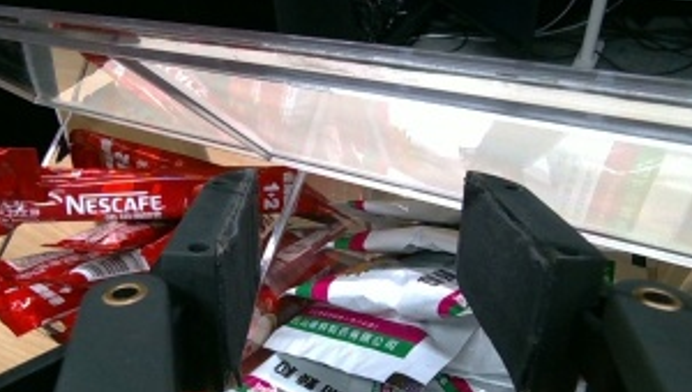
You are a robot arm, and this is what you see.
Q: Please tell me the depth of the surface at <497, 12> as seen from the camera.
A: 166 cm.
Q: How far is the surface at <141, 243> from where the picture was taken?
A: 20 cm or so.
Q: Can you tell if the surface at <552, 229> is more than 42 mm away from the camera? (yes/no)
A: Yes
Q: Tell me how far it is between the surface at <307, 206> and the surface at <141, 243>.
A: About 7 cm, straight-line.
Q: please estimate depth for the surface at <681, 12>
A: About 187 cm.
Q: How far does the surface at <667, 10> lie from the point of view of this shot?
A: Its depth is about 188 cm.
